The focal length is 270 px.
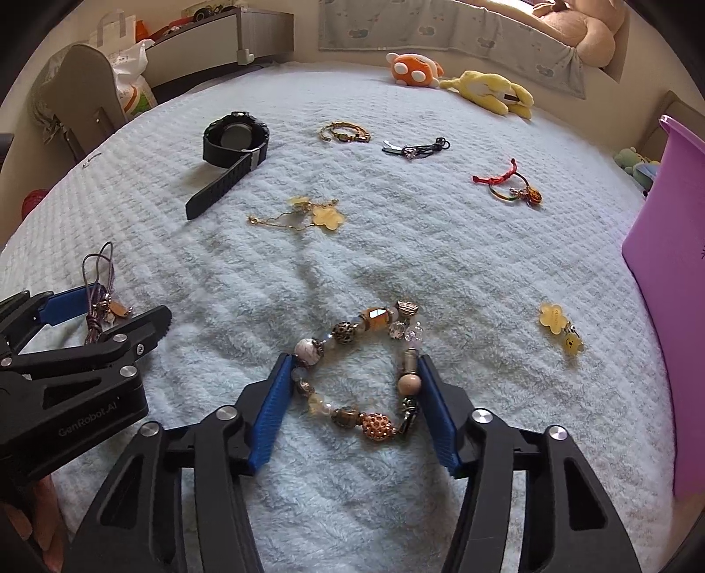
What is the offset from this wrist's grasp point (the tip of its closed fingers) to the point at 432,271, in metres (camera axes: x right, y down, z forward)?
(0.042, -0.053, 0.016)

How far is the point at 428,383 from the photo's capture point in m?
0.096

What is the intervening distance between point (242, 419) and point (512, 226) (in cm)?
21.3

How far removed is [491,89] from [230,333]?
2.368 ft

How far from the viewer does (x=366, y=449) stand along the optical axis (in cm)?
9.3

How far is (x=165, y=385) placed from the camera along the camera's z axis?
98 mm

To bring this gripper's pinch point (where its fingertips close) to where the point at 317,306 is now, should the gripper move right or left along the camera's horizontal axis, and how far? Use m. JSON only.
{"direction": "left", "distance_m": 0.018}

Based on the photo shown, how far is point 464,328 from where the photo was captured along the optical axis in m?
0.126

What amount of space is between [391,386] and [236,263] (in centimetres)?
10.5

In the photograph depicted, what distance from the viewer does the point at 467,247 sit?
0.158 meters

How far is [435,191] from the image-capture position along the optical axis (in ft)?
0.632

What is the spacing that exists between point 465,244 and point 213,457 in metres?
0.168

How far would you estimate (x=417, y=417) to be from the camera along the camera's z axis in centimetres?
10.1

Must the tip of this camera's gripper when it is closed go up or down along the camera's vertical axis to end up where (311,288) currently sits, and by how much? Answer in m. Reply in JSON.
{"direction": "up", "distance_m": 0.043}

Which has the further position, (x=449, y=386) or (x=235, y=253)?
(x=235, y=253)

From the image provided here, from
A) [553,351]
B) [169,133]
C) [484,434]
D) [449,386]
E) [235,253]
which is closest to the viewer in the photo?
[484,434]

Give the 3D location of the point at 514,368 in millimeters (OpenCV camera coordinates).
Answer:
(79, 33, 114)

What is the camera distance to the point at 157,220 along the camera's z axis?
0.549 feet

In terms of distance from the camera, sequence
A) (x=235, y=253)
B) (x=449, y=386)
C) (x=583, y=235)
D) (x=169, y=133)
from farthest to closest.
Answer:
1. (x=169, y=133)
2. (x=583, y=235)
3. (x=235, y=253)
4. (x=449, y=386)

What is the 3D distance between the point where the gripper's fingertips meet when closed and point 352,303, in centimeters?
3.5

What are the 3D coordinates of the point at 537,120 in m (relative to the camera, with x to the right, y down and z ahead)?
(0.573, -0.565, 0.557)

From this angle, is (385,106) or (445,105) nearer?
(385,106)

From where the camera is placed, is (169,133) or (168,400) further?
(169,133)

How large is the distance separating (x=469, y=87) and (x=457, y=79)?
55mm

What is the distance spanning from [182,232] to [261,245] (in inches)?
2.70

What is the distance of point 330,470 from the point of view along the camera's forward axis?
0.288 feet

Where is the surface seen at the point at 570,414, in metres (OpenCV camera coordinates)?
(0.113, 0.059, 0.098)
